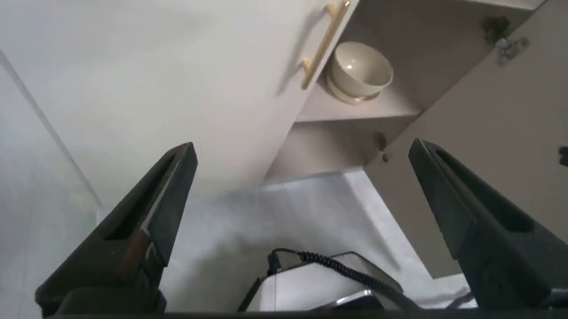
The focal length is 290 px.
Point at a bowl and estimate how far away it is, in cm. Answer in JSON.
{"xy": [361, 71], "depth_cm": 72.2}
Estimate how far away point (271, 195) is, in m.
0.96
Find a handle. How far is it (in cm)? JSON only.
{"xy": [311, 66], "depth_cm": 42.8}
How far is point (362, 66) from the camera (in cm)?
71.7
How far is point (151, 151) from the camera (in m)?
0.52
